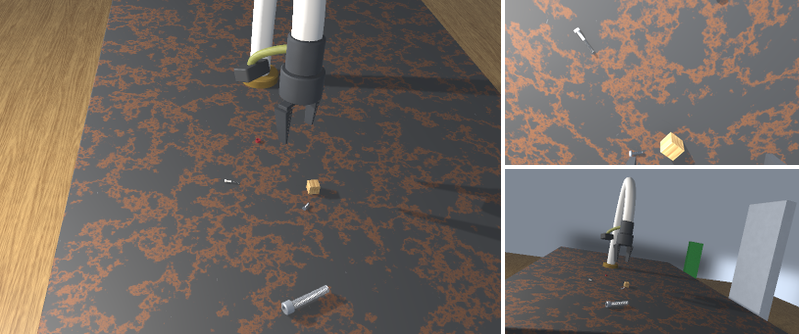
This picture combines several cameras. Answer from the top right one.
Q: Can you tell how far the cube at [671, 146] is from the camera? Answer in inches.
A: Approximately 7.8 inches.
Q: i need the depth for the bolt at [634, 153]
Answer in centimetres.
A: About 22.2 centimetres.
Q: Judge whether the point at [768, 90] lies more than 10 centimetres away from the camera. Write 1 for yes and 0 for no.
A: 1
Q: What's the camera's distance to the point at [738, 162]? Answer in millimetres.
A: Looks like 226 millimetres.
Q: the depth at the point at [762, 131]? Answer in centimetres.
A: It's roughly 20.8 centimetres from the lens.
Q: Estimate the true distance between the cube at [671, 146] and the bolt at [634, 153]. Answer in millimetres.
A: They're about 52 millimetres apart.
